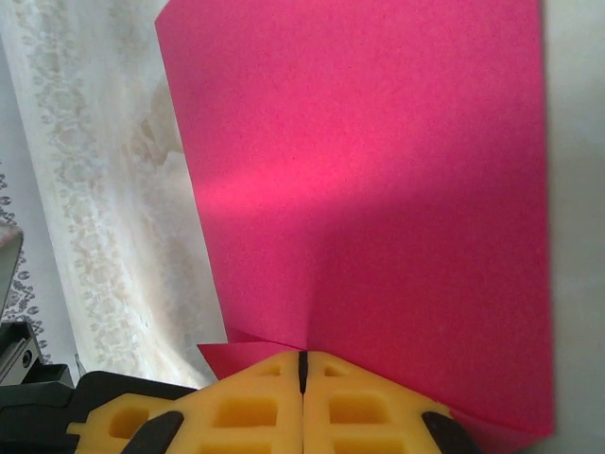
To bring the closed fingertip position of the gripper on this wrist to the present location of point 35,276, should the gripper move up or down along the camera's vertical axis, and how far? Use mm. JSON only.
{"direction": "down", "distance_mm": 37}

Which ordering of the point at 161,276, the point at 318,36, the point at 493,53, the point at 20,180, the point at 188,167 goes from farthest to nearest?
the point at 20,180 > the point at 161,276 > the point at 188,167 > the point at 318,36 > the point at 493,53

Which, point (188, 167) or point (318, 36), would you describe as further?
point (188, 167)

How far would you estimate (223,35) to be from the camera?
0.096 m

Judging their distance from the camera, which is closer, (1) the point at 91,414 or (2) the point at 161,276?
(1) the point at 91,414

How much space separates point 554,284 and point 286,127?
0.192ft

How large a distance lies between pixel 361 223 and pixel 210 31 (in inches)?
2.78

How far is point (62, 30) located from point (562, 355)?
0.297 metres

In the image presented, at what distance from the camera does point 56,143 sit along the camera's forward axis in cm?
34.0

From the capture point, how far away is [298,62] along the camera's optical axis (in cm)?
7.6

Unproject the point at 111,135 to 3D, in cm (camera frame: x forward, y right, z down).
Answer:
(19.6, -10.2, -5.1)

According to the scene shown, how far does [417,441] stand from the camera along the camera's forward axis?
0.055m

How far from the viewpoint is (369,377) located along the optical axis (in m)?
0.076

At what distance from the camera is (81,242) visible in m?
0.340

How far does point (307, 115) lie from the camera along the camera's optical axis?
0.077m

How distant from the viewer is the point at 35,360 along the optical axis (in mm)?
134

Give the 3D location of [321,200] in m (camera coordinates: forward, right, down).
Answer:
(0.079, 0.004, -0.007)

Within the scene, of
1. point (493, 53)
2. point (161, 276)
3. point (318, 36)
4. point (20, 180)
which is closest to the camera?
point (493, 53)

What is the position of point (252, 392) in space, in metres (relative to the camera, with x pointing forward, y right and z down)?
(0.070, -0.009, 0.031)

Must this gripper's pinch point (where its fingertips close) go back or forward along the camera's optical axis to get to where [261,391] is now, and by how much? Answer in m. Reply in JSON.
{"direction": "back", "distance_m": 0.023}

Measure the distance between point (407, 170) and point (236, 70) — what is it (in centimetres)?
5.6

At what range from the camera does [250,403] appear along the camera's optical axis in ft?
0.232

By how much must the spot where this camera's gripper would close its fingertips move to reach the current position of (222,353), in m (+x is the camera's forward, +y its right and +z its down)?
(0.032, -0.028, 0.006)

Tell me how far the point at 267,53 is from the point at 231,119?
0.023m

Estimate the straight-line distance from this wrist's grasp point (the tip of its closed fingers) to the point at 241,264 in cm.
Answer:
3.6

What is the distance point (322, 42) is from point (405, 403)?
69 millimetres

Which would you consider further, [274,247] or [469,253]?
[274,247]
